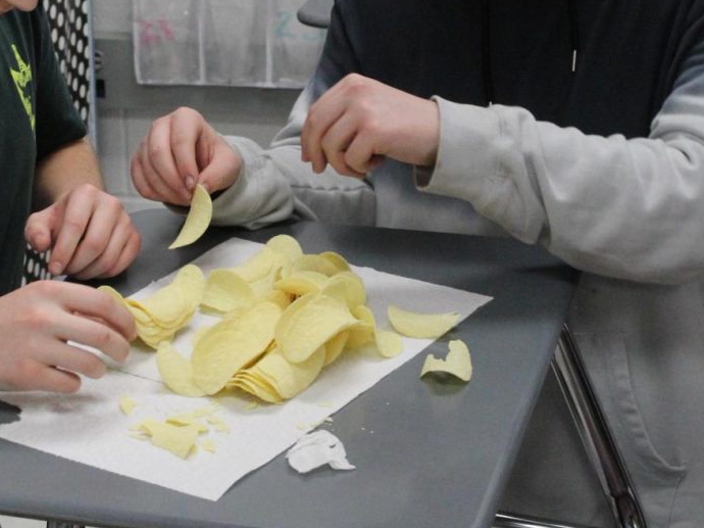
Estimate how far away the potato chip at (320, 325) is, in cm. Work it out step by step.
Edges: (275, 347), (346, 304)
True span ≈ 6.0 cm
Apparent span = sqrt((346 - 275)^2 + (347 - 304)^2) = 83 px
Focal length ≈ 1530 px
Depth = focal length * true span / apparent span = 1530 * 6.0 / 83 = 110.6 cm
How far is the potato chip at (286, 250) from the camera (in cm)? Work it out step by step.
Edges: (274, 236), (297, 260)
True span ≈ 2.9 cm
Apparent span = sqrt((297 - 274)^2 + (260 - 236)^2) = 33 px
Depth = focal length * true span / apparent span = 1530 * 2.9 / 33 = 134.5 cm
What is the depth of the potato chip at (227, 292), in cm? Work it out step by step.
Edges: (203, 295), (254, 295)
True span ≈ 4.1 cm
Apparent span = 254 - 203 = 51 px
Depth = focal length * true span / apparent span = 1530 * 4.1 / 51 = 123.0 cm
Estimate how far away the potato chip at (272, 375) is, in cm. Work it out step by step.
Edges: (235, 376), (318, 375)
True span ≈ 6.0 cm
Apparent span = sqrt((318 - 235)^2 + (376 - 375)^2) = 83 px
Depth = focal length * true span / apparent span = 1530 * 6.0 / 83 = 110.6 cm
